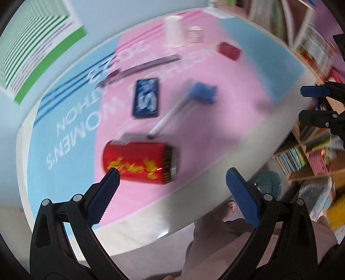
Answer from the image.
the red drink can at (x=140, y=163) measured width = 5.9 cm
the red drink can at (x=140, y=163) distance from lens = 16.8 cm
